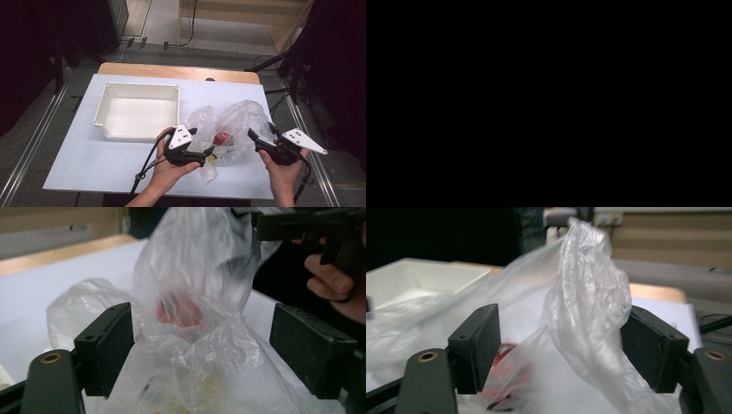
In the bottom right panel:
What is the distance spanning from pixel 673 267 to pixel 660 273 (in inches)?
9.60

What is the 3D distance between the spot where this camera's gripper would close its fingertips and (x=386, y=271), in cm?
55.3

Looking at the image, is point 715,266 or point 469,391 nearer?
point 469,391

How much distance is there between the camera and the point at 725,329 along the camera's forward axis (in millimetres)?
1261

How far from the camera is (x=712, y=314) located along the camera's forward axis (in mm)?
1404

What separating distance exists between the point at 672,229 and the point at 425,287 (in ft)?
4.817

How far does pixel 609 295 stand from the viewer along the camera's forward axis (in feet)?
0.288

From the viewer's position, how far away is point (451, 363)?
0.069 m

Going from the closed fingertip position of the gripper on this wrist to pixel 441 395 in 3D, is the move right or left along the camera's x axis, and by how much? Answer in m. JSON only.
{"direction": "left", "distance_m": 0.038}

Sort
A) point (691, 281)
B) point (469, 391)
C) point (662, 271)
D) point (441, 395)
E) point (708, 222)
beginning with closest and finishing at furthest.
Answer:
1. point (441, 395)
2. point (469, 391)
3. point (708, 222)
4. point (691, 281)
5. point (662, 271)

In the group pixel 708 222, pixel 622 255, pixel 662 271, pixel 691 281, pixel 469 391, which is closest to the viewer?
pixel 469 391

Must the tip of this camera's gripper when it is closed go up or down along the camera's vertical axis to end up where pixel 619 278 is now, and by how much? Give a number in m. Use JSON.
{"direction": "up", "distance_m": 0.021}

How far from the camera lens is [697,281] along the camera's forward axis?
1787 millimetres

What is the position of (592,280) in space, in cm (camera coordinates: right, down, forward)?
(2.1, -1.4, 9.0)

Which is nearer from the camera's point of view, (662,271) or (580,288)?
(580,288)

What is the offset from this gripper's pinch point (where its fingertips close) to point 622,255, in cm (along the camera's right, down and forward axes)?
(57.1, -43.3, 135.1)

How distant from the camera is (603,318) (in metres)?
0.086

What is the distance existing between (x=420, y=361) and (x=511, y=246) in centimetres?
171.1

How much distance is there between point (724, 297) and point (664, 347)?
2.072 m

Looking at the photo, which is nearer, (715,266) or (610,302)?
(610,302)

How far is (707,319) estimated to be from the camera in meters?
1.368

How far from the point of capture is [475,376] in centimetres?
7.6

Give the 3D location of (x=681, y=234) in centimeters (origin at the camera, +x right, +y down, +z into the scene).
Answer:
(89.2, -51.1, 124.9)

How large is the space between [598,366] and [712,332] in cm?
159.7

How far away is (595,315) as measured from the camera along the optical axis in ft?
0.282

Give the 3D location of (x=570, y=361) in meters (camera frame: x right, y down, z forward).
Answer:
(0.011, 0.024, 0.088)
